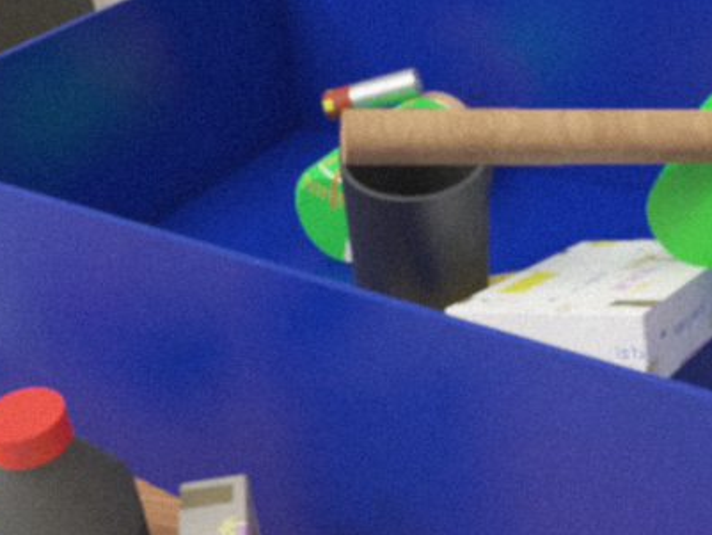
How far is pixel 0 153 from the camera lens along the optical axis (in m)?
0.65

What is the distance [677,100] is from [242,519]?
450 mm

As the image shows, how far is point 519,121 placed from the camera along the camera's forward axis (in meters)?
0.47

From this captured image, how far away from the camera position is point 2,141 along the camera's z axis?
0.65 meters

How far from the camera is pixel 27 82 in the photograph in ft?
2.16

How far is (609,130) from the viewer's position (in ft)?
1.54

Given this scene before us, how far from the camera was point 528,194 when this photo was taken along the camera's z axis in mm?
763

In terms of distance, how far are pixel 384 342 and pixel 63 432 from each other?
4.77 inches

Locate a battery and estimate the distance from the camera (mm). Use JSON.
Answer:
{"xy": [373, 93], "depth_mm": 747}

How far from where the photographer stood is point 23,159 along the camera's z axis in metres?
0.67

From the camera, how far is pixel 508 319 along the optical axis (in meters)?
0.48

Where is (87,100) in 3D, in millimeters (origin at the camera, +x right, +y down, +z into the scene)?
(-183, -114, 701)

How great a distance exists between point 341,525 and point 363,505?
0.93 inches

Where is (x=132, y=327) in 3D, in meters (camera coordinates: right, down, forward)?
(-0.103, 0.028, 0.471)

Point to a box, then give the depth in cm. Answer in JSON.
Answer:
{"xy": [617, 303], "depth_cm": 46.5}
